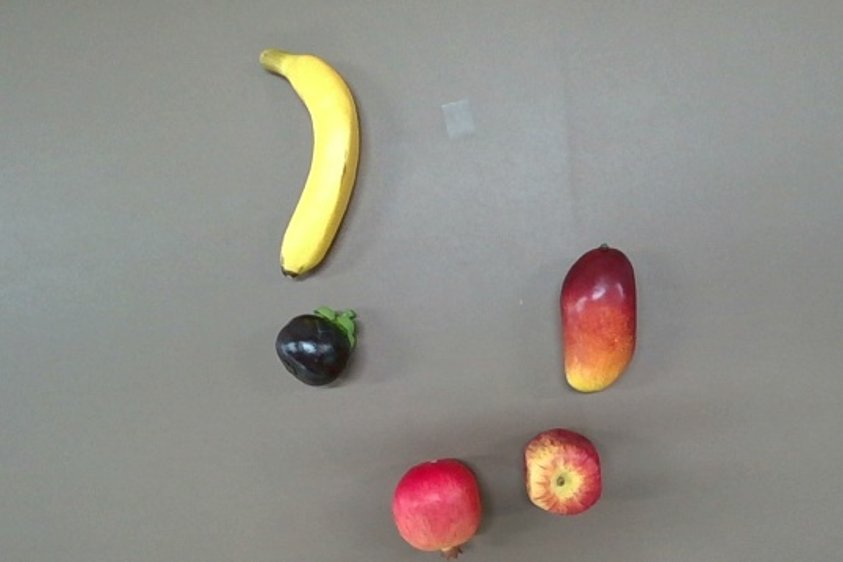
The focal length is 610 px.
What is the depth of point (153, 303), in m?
0.554
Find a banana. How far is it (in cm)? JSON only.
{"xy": [320, 158], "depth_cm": 49.6}
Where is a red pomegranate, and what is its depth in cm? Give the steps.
Pixel: (439, 506)
Edge pixels: (437, 460), (437, 551)
Size in the image = 551 - 460 = 91 px
Real size ≈ 7.6 cm
Depth = focal length * real size / size in the image = 610 * 7.6 / 91 = 50.9 cm
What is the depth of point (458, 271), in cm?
54.2
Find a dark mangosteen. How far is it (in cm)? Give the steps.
Pixel: (315, 348)
Edge pixels: (276, 346), (354, 346)
Size in the image = 354 - 276 = 78 px
Real size ≈ 6.4 cm
Depth = focal length * real size / size in the image = 610 * 6.4 / 78 = 50.1 cm
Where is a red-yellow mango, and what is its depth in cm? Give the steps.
Pixel: (598, 320)
Edge pixels: (598, 247), (598, 391)
Size in the image = 391 - 247 = 144 px
Real size ≈ 11.9 cm
Depth = focal length * real size / size in the image = 610 * 11.9 / 144 = 50.4 cm
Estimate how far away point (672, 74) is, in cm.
51.3
